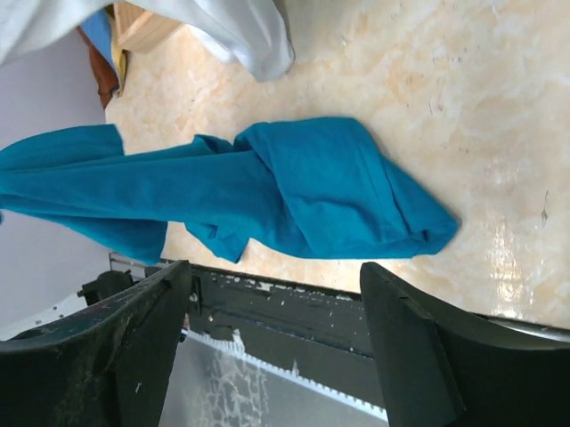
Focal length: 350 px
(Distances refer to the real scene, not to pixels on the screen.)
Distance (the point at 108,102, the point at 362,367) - 76.4 centimeters
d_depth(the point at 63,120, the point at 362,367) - 40.1 centimeters
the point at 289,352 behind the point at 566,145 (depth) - 21.3 centimeters
